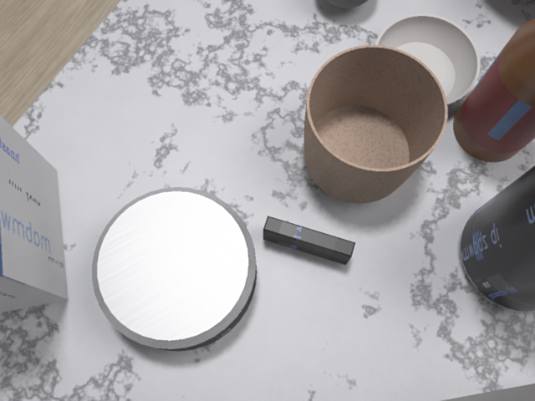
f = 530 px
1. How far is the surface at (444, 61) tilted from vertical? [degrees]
89 degrees
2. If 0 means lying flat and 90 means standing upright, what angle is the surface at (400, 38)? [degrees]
53 degrees
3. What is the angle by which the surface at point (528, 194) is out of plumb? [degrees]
0 degrees
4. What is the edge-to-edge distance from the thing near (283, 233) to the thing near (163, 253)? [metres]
0.008 m
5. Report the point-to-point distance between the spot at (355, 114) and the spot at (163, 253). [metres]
0.149 m
